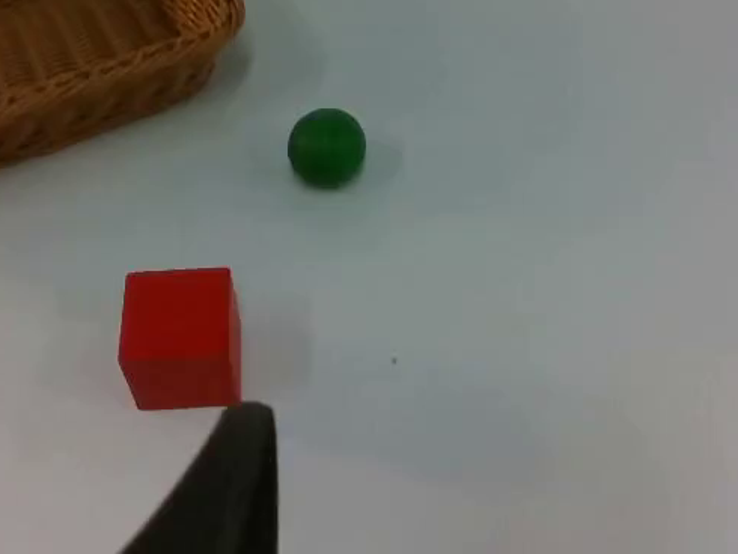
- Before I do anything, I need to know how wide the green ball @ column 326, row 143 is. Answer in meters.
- 0.042 meters.
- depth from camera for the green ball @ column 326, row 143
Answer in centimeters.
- 49.3 centimeters.
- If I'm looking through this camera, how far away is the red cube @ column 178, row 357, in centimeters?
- 39.7 centimeters.
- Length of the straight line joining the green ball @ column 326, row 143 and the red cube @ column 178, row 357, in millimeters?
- 153 millimeters.
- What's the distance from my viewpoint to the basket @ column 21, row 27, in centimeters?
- 60.6 centimeters.
